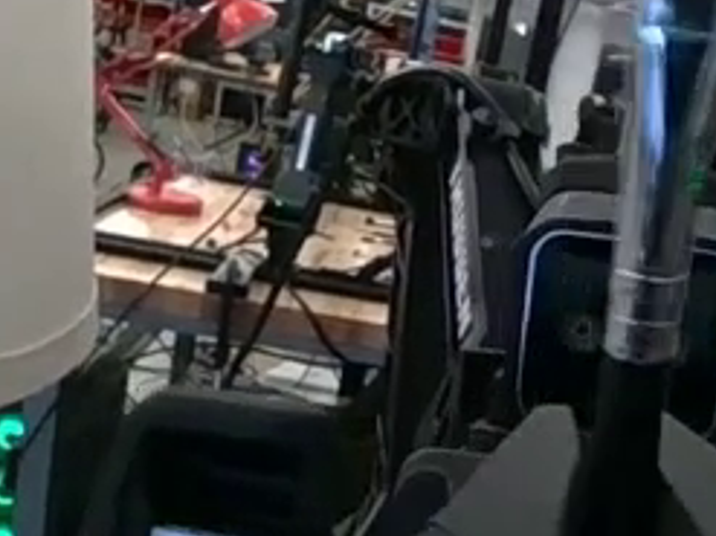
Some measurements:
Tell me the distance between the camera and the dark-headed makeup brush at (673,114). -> About 3.0 in
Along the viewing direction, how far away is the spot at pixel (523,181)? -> About 16.2 in
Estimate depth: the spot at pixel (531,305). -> About 9.7 in
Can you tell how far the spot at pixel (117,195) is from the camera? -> About 76.5 in
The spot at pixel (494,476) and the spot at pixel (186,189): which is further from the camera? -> The spot at pixel (186,189)
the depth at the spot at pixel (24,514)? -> About 69.4 in
